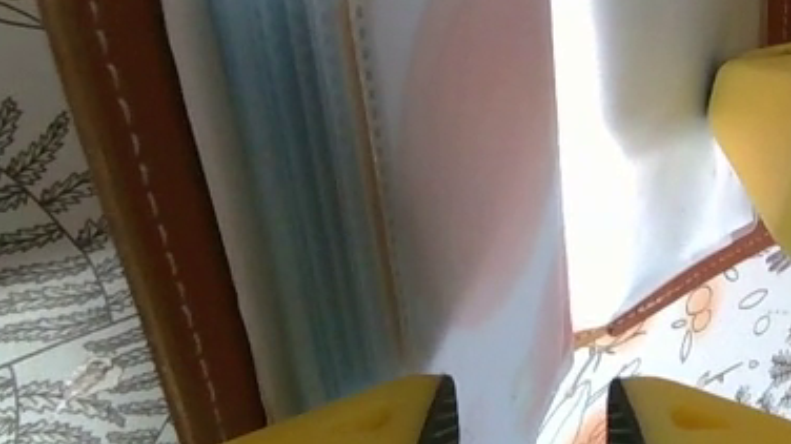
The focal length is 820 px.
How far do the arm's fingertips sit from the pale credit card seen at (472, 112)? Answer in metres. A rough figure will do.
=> Approx. 0.04 metres
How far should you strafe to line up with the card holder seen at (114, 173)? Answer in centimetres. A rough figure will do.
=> 4 centimetres left
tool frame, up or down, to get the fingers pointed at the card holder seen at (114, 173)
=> Up
